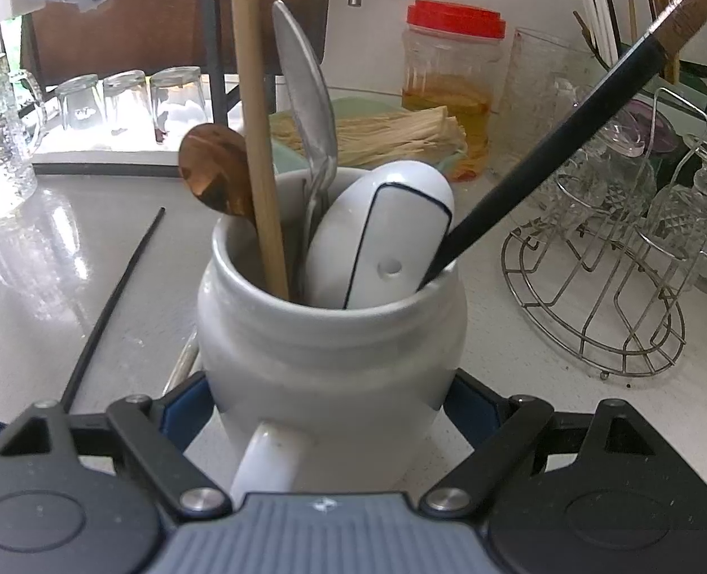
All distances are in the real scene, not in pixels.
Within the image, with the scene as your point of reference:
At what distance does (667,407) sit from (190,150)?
29.8cm

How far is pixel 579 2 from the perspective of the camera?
307 millimetres

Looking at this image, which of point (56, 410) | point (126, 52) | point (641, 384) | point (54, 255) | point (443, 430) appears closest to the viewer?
point (56, 410)

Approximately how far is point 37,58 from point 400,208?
0.513 meters

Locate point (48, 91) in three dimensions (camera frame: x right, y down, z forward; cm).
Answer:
(-36.3, -23.5, 35.7)

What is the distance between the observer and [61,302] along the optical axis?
0.235m

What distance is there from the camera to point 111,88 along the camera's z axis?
33.0 centimetres

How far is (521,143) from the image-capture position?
0.363 meters

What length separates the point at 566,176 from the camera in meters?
0.246

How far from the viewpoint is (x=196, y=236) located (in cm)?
29.4

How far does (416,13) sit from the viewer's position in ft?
0.999

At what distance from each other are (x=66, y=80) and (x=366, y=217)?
488mm

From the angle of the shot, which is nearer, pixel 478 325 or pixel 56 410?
pixel 56 410

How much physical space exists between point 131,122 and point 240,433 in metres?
0.401

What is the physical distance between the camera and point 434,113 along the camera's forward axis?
260 millimetres

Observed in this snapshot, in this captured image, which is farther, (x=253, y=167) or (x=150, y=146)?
(x=150, y=146)

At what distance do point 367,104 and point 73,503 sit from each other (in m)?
0.375

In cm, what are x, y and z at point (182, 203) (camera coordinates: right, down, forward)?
(-14.5, -7.1, 32.6)

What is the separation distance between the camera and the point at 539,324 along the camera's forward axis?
252mm

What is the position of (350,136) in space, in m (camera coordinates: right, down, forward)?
(-0.002, -0.111, 0.291)

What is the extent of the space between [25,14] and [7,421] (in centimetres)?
42.5

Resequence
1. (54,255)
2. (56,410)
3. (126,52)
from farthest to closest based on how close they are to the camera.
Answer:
(126,52), (54,255), (56,410)

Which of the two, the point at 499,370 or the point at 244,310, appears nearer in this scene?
the point at 244,310
